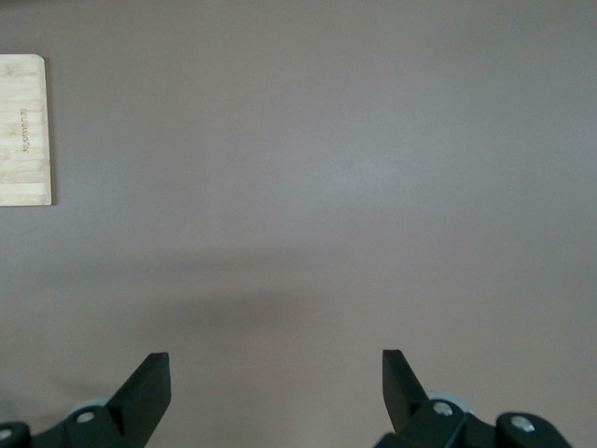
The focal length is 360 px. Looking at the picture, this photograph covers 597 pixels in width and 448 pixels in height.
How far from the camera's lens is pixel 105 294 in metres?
0.607

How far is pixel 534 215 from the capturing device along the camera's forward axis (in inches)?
23.16

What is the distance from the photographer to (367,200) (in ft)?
1.938

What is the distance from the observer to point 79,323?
61.1 centimetres

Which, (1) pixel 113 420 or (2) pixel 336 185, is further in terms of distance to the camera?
(2) pixel 336 185

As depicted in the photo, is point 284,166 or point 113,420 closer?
point 113,420

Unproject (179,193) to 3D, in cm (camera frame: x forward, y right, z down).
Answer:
(59.4, -20.0, -5.2)

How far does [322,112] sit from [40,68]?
1.506 feet

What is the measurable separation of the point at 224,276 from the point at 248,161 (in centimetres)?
19.6

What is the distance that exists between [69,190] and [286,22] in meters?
0.451

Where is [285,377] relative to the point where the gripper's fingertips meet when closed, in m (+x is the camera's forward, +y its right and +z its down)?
(0.448, -0.015, 0.199)

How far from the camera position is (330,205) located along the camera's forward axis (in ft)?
1.943

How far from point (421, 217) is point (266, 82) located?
334mm

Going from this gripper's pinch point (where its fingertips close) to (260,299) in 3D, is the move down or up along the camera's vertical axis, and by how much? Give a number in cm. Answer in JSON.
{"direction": "down", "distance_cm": 6.3}

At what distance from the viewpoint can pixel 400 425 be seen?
125mm

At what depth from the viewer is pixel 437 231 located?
0.592 meters

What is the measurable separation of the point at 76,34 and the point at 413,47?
1.792ft

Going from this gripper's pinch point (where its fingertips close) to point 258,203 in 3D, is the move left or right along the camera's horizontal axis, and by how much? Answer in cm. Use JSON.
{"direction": "left", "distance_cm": 5.8}

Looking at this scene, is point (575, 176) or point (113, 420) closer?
point (113, 420)

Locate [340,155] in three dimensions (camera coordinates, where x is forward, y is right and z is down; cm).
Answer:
(58.7, 6.5, -11.4)

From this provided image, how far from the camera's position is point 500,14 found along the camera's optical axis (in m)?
0.569

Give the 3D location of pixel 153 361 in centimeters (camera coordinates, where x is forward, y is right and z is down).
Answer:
(13.7, -5.6, 5.2)

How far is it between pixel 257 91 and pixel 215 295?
34.2 centimetres

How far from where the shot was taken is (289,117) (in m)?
0.584

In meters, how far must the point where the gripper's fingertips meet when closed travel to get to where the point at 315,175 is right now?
0.450
